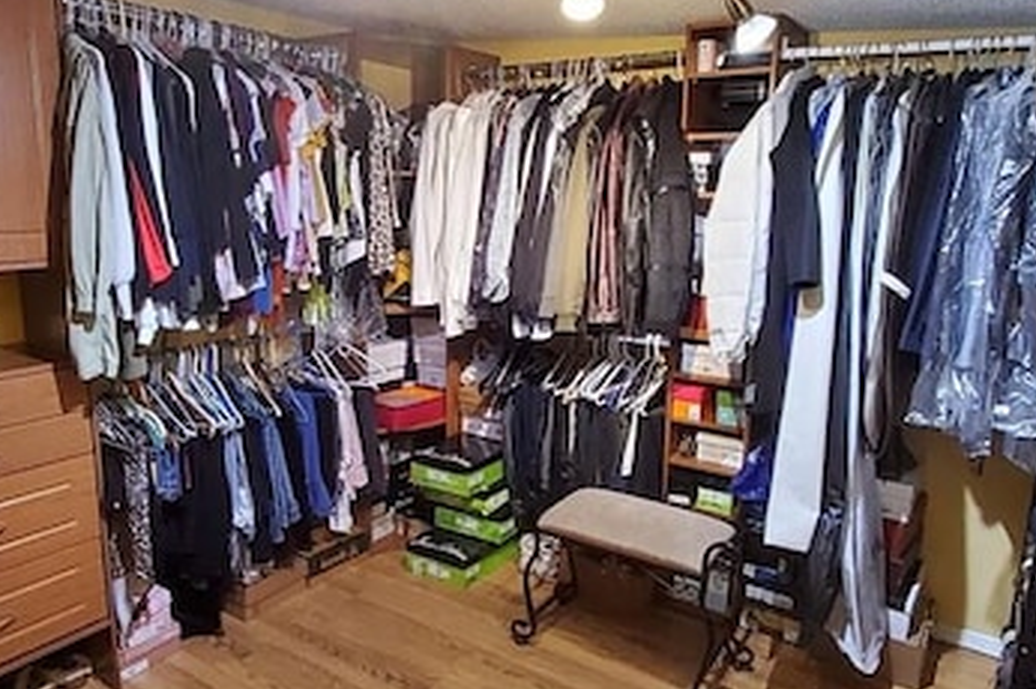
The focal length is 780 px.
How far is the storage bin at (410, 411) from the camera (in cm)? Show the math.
Edges: (374, 407), (447, 407)
True size ~ 29.7 cm
Apparent size = 447 - 374 = 73 px
Depth = focal length * true size / apparent size = 780 * 29.7 / 73 = 317.3 cm
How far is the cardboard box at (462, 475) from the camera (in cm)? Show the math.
Edges: (409, 473), (503, 480)
True size ~ 38.1 cm
Apparent size = sqrt((503 - 409)**2 + (480 - 473)**2) = 94 px
Depth = focal length * true size / apparent size = 780 * 38.1 / 94 = 316.1 cm
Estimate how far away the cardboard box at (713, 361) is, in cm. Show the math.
Edges: (679, 357), (740, 364)
True size ~ 21.1 cm
Apparent size = sqrt((740 - 679)**2 + (364 - 357)**2) = 61 px
Depth = focal length * true size / apparent size = 780 * 21.1 / 61 = 269.8 cm
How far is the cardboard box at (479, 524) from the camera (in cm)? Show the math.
Edges: (432, 520), (518, 533)
True size ~ 34.9 cm
Apparent size = sqrt((518 - 432)**2 + (533 - 520)**2) = 87 px
Depth = focal length * true size / apparent size = 780 * 34.9 / 87 = 312.9 cm
